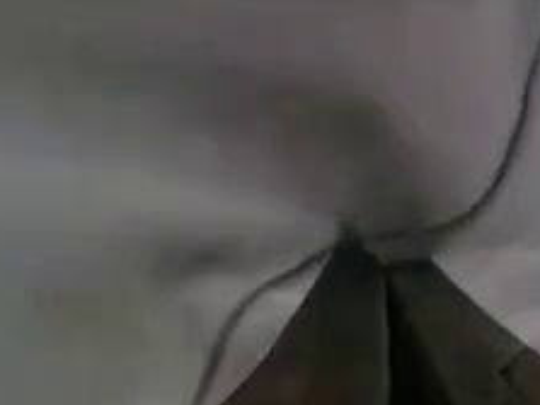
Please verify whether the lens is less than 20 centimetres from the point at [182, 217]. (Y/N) Y
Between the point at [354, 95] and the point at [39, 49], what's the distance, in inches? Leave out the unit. 1.5
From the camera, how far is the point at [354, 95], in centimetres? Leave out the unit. 10.0
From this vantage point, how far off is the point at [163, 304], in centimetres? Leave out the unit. 10.8
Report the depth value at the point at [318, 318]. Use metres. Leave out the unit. 0.080
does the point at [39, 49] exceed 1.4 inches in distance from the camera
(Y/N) Y
